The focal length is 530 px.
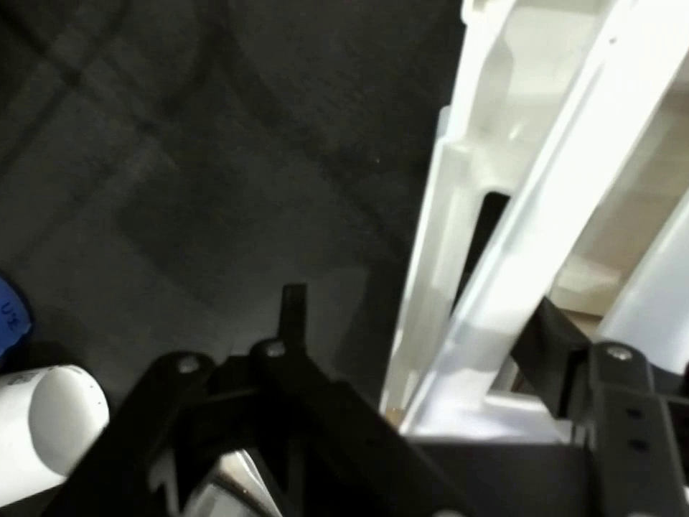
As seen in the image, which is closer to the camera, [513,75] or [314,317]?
[513,75]

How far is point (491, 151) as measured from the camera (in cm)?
18.2

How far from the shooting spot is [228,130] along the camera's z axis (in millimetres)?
198

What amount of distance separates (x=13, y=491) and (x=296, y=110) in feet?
0.708

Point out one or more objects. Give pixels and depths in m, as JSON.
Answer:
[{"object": "white bar", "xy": [572, 186], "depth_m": 0.126}, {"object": "dark counter", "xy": [202, 179], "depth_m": 0.210}]

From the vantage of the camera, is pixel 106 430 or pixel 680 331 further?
pixel 680 331

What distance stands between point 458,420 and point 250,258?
0.113m

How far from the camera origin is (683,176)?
178 millimetres

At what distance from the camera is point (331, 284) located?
9.01 inches

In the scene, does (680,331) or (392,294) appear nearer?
(680,331)

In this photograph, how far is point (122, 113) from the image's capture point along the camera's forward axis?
0.657 ft

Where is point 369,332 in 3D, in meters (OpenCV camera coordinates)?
(0.011, 0.034, 0.240)

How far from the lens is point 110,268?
0.240 m

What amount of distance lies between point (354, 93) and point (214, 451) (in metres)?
0.127

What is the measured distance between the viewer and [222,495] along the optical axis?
0.276 m

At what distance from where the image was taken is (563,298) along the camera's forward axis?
20.4 cm

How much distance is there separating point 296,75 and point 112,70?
70 millimetres

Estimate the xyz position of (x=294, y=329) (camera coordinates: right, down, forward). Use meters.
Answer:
(-0.013, 0.018, 0.133)
